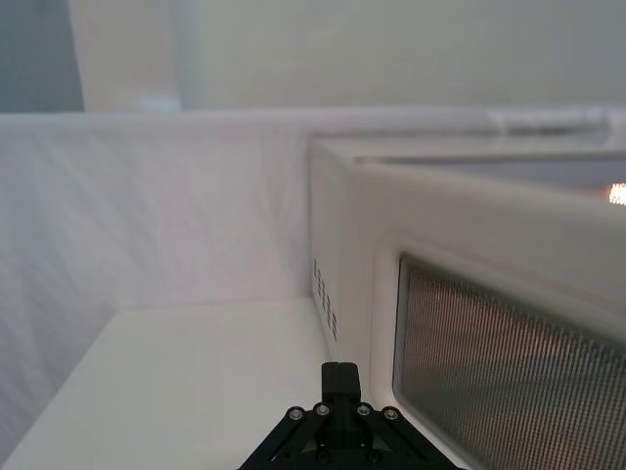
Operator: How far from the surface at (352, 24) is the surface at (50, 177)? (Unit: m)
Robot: 0.508m
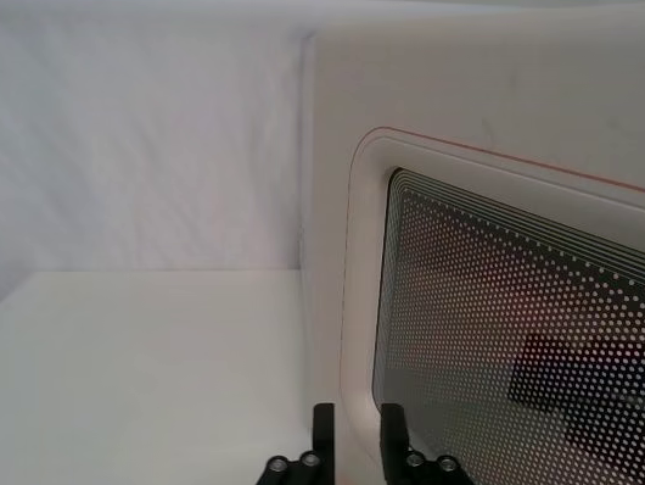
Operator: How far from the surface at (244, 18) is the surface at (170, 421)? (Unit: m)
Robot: 0.370m
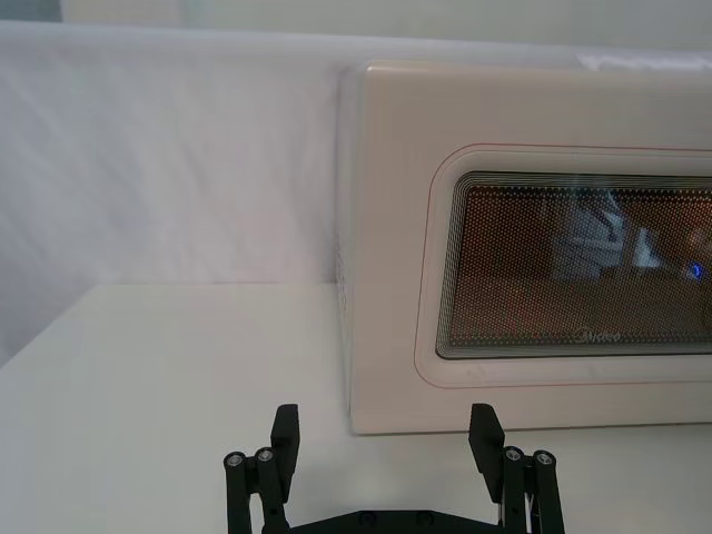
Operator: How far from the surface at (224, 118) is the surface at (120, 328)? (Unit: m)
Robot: 0.252m
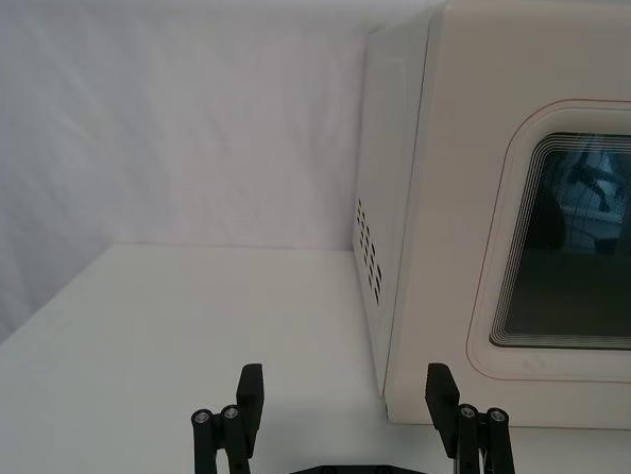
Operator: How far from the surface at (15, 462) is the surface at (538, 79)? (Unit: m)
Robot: 0.355m
